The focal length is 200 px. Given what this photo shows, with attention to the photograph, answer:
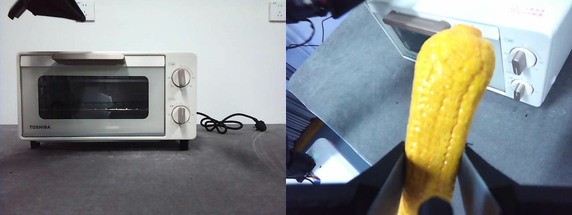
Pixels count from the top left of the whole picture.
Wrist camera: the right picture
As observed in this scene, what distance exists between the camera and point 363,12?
32.23 inches

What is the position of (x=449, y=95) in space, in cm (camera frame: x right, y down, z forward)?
(0.7, -0.5, 9.0)

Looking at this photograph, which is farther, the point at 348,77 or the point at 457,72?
the point at 348,77

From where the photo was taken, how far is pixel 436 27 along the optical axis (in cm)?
31.6

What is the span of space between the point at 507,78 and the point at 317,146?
1.688 feet

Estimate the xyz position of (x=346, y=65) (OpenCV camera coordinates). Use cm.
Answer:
(-29.4, -14.1, 68.8)

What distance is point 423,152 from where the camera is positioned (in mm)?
100

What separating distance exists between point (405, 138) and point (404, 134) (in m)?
0.01

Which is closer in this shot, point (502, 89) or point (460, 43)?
point (460, 43)

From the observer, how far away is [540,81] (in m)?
0.30

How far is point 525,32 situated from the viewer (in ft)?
0.80

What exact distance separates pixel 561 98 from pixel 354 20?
77.6 centimetres

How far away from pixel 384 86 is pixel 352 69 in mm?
167

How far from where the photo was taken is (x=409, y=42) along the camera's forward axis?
504mm

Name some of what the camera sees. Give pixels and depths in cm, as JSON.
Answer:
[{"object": "table", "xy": [361, 75], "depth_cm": 63.2}, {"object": "corn", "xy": [449, 102], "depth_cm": 9.2}, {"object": "oven", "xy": [536, 50], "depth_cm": 25.5}]

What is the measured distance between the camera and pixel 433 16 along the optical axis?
32.1 centimetres

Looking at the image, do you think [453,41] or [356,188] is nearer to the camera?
[356,188]

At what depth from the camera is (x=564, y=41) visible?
288mm
